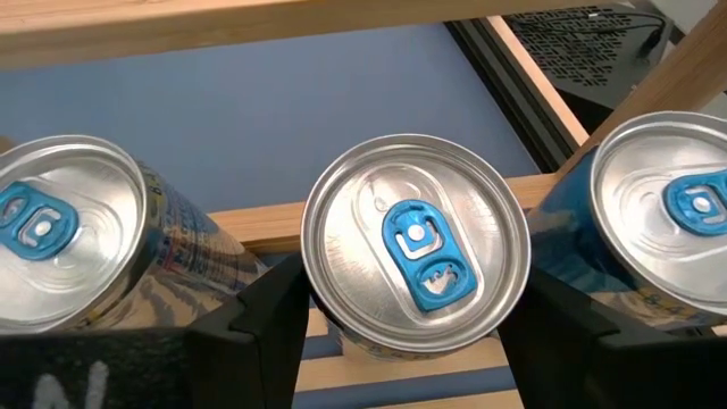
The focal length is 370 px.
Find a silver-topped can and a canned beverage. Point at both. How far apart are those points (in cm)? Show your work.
Silver-topped can: pixel (627, 223), depth ~ 8.7 cm
Canned beverage: pixel (415, 243), depth ~ 8.2 cm
Gap across the image ~ 5.1 cm
Depth gap = 8.7 - 8.2 = 0.5 cm
Distance = sqrt(gap across the image**2 + depth gap**2) = sqrt(5.1**2 + 0.5**2) = 5.1 cm
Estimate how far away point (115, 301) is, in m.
0.085
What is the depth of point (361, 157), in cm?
8.8
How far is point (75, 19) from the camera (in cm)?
7.4
